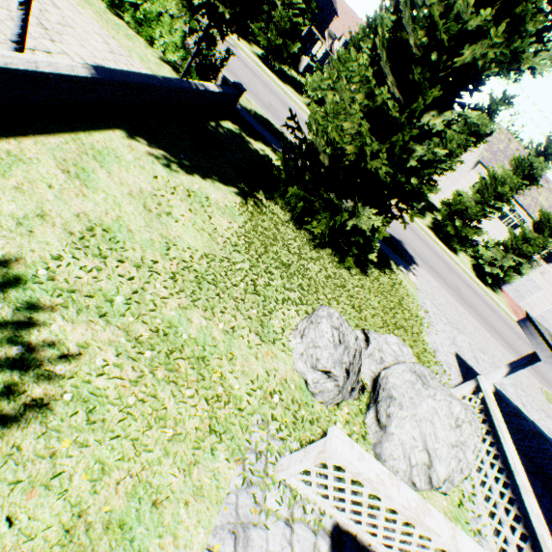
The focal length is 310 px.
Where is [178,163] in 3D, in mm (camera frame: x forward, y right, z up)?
(7262, -2270, 2638)

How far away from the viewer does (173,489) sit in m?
3.25

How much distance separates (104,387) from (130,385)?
0.91 feet

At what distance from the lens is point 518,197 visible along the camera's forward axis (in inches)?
1316

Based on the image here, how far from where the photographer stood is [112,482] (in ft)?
9.92

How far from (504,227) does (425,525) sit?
41.1m

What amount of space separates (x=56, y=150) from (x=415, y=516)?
24.0ft

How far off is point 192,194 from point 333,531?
20.9 feet

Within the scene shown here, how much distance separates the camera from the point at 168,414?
363 centimetres

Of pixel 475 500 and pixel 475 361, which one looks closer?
pixel 475 500

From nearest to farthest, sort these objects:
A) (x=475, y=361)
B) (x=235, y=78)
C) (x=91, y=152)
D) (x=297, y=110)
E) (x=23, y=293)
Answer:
(x=23, y=293) < (x=91, y=152) < (x=475, y=361) < (x=235, y=78) < (x=297, y=110)

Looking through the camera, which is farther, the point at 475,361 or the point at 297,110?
the point at 297,110

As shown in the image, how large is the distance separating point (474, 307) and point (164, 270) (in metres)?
20.3

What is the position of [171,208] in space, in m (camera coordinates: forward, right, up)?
(6.07, -2.02, 1.31)

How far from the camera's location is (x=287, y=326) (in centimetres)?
609

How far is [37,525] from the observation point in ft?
8.46

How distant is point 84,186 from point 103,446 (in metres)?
3.87

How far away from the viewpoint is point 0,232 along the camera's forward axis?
379 centimetres

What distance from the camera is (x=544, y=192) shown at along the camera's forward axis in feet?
115

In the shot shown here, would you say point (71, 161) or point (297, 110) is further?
point (297, 110)

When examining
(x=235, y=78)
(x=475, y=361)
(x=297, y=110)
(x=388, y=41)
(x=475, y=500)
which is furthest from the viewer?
(x=297, y=110)

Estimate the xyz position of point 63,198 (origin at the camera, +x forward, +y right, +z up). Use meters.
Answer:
(4.64, -3.11, 1.15)

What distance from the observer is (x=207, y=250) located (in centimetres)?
598
